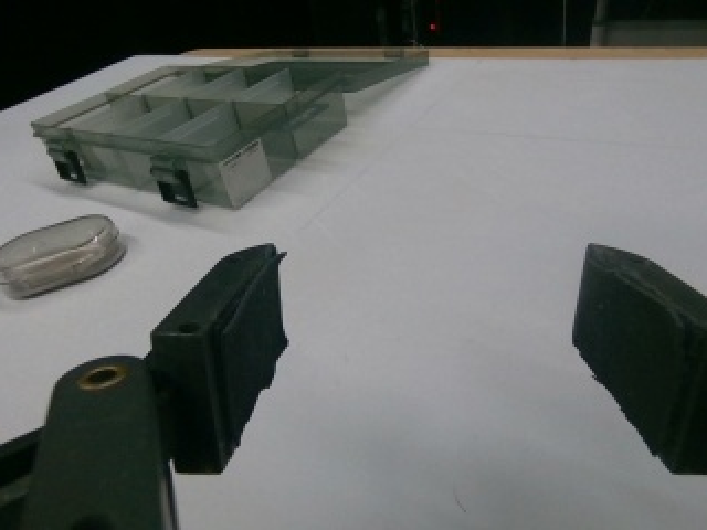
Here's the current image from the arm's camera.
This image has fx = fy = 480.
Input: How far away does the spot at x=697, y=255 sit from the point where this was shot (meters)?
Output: 0.189 m
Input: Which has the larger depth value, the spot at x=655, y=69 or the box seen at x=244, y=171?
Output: the spot at x=655, y=69
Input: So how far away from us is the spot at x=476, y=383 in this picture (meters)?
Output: 0.164 m
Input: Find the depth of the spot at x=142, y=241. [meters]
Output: 0.283 m
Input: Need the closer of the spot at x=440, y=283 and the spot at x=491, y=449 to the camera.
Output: the spot at x=491, y=449
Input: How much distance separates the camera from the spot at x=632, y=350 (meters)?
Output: 0.078 m
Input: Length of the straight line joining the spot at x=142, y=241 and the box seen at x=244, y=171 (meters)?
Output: 0.070 m
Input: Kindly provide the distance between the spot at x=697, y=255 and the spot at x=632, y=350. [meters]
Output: 0.149 m
